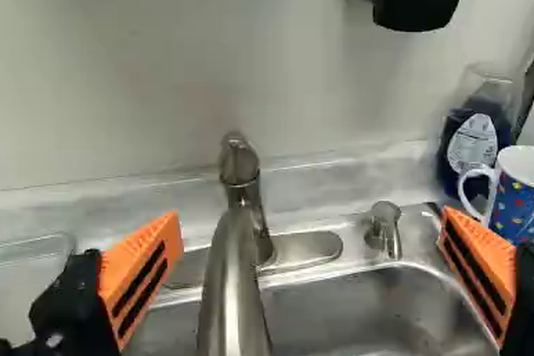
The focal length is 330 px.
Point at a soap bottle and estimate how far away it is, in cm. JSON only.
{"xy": [477, 130], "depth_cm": 45.2}
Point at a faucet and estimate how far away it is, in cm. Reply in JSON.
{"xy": [231, 331], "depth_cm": 21.0}
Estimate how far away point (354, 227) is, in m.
0.519
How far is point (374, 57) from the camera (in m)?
0.451
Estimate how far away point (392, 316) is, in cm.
49.9
